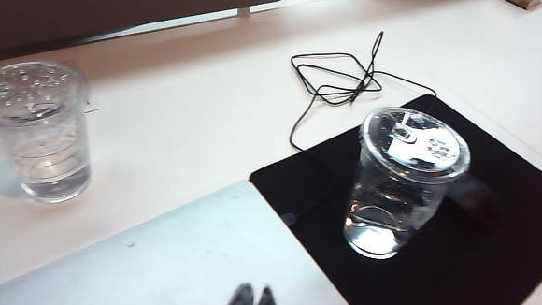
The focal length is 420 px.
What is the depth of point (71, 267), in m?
0.377
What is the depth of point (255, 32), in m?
0.762
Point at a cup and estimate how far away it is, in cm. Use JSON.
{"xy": [39, 98], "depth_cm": 37.9}
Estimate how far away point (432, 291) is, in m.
0.430
